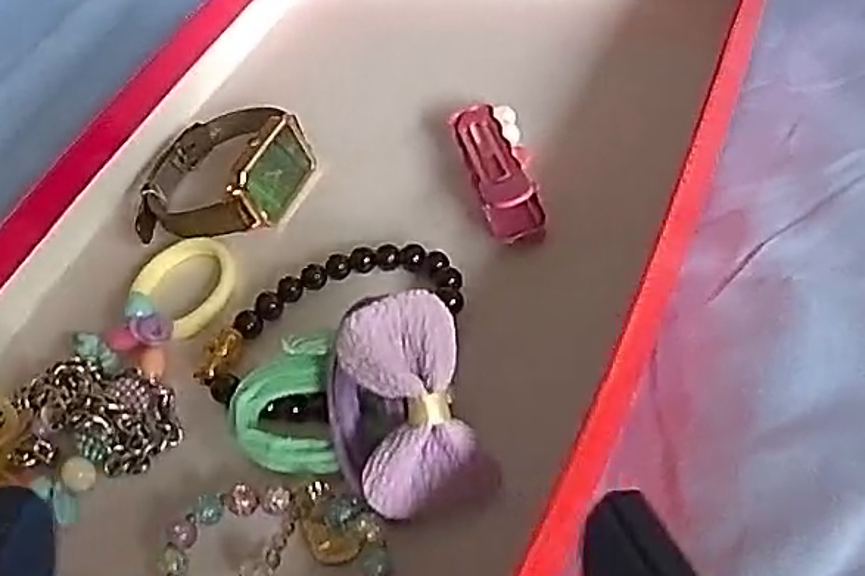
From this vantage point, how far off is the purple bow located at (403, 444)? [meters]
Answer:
0.186 m or so.
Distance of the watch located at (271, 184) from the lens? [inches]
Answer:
11.3 in.
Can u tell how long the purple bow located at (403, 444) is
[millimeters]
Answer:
Roughly 47 mm.
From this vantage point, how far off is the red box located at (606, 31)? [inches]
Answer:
Its depth is about 11.7 in.
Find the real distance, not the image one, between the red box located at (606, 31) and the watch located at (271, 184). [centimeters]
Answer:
Roughly 12.8 cm.
